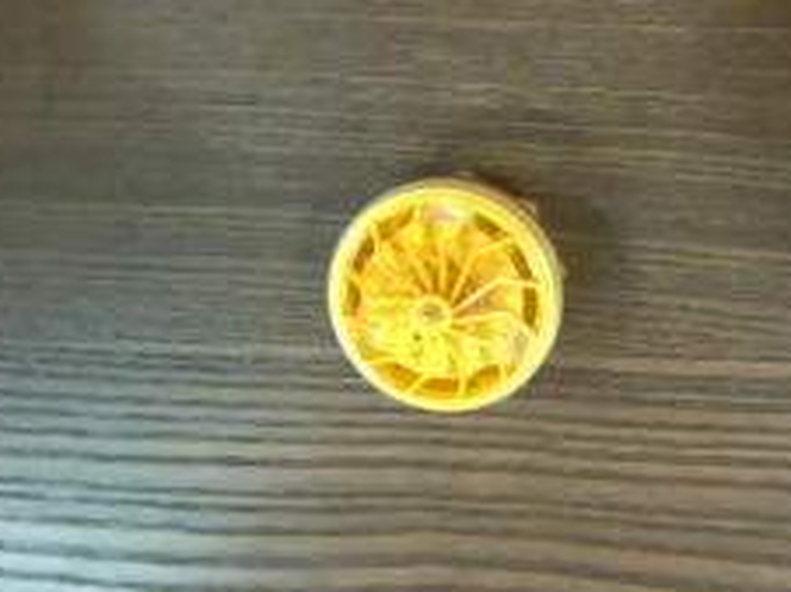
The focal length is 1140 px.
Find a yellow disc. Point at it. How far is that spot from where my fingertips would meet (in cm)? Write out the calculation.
Where the fingertips would meet: at (438, 568), depth ≈ 9.5 cm
Yellow disc: at (446, 264), depth ≈ 24.7 cm
Forward = object depth - fingertip depth = 24.7 - 9.5 = 15.2 cm
Right of the fingertips ≈ 0.1 cm
Down from the fingertips ≈ -1.0 cm
Straight-line distance = √(forward² + right² + down²) = √(15.2² + 0.1² + (-1.0)²) = 15.2 cm
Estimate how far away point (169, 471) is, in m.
0.29
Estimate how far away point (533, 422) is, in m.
0.27
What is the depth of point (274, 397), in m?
0.28
